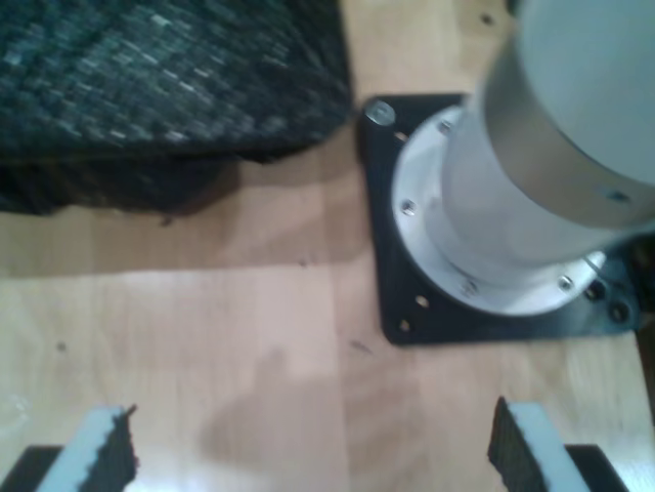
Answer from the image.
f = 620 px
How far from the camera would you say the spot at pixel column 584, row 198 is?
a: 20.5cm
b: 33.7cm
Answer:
a
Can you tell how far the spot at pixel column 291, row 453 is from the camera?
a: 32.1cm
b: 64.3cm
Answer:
a
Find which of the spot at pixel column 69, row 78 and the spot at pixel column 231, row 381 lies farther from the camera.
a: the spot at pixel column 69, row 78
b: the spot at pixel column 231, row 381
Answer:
b
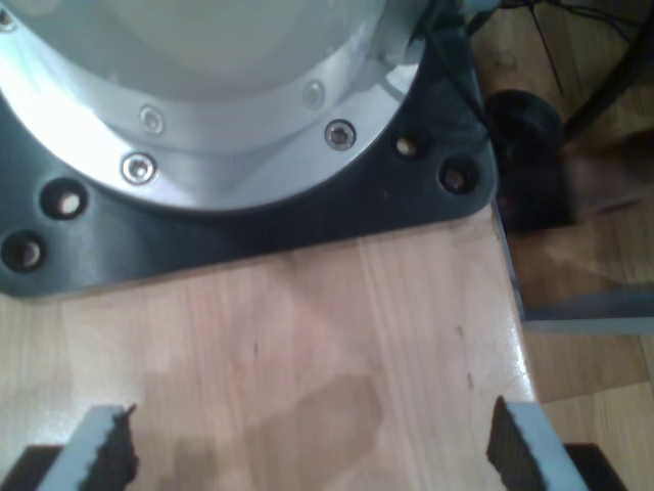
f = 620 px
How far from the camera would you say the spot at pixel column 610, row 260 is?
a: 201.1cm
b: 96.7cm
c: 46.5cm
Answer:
b
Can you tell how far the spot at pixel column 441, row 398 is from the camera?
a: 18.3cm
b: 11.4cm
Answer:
a
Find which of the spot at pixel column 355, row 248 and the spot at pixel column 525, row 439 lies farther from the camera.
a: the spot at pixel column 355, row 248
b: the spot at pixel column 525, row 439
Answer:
a
